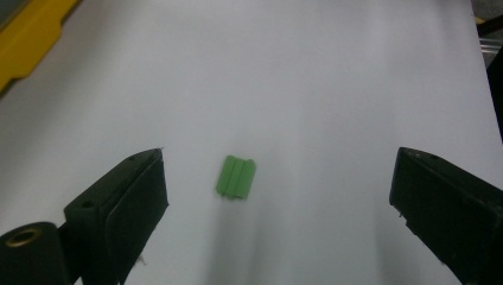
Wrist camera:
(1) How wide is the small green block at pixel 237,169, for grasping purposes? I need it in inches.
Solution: 0.8 inches
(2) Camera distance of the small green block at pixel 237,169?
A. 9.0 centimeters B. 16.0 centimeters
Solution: B
